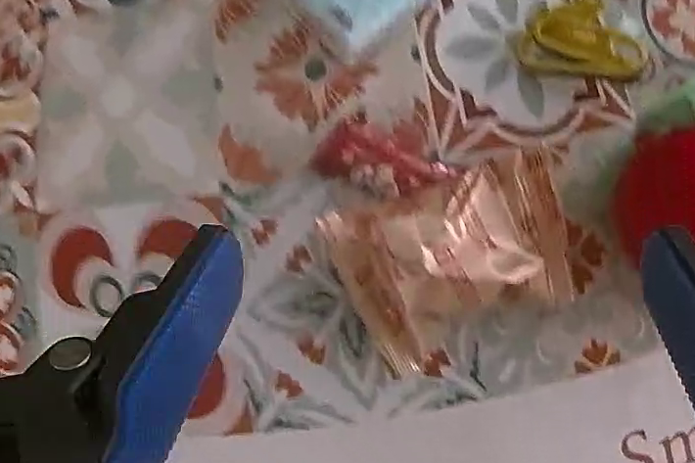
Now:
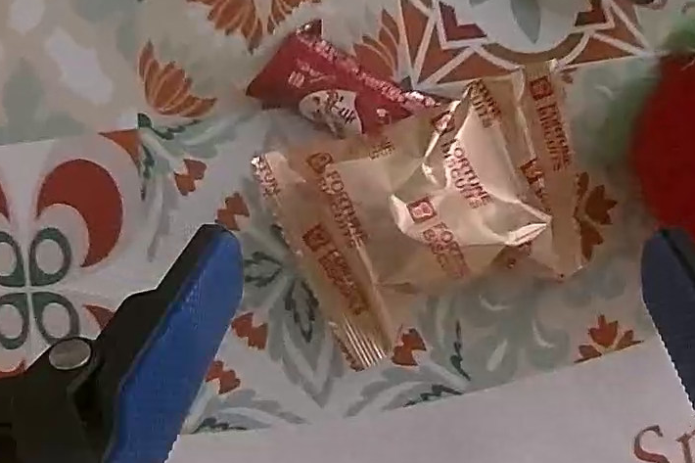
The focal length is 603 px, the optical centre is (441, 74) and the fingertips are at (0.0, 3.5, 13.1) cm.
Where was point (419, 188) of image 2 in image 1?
[442, 239]
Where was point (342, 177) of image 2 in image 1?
[383, 231]
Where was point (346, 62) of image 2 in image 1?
[386, 142]
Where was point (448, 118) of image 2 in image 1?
[463, 186]
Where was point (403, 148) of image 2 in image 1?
[430, 208]
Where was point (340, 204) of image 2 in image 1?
[382, 251]
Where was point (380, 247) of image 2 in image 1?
[412, 284]
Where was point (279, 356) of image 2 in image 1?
[335, 370]
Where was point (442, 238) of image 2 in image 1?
[460, 277]
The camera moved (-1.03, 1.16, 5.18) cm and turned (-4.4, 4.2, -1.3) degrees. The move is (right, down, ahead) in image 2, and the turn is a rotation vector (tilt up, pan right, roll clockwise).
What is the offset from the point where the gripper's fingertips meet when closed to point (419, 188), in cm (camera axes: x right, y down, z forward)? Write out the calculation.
In image 1: (442, 239)
Lens distortion: small
With the camera's turn undone = (442, 239) rotated by (4.4, -4.2, 1.3) degrees = (395, 190)
Disparity in x = 395 - 419 = -24 px
Pixels from centre = 395 - 441 = -46 px
Depth = (focal length * move right - pixels from centre * move ahead) / disparity = (603 * (-1.03) - (-46) * 5.18) / (-24) = (-621.09 - (-238.28)) / (-24) = -382.81 / (-24) = 16.0 cm
Right of the camera = (x - centre x) * depth / focal length = (419 - 441) * 16.0 / 603 = -0.6 cm
Down from the camera = (y - centre y) * depth / focal length = (188 - 74) * 16.0 / 603 = 3.0 cm
From the fingertips = (right, down, depth) - fingertips = (-0.6, 3.0, 16.0) - (0.0, 3.5, 13.1) = (-0.6, -0.5, 2.9) cm
Between the fingers? no
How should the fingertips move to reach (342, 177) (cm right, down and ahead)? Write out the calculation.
In image 1: (383, 231)
Lens distortion: small
With the camera's turn undone = (383, 231) rotated by (4.4, -4.2, 1.3) degrees = (336, 182)
Disparity in x = 336 - 342 = -6 px, too small to triangulate
Depth: about 15.2 cm
Right of the camera = (x - centre x) * depth / focal length = (342 - 441) * 15.2 / 603 = -2.5 cm
Down from the camera = (y - centre y) * depth / focal length = (177 - 74) * 15.2 / 603 = 2.6 cm
From the fingertips = (right, down, depth) - fingertips = (-2.5, 2.6, 15.2) - (0.0, 3.5, 13.1) = (-2.5, -0.9, 2.1) cm
Between the fingers? no
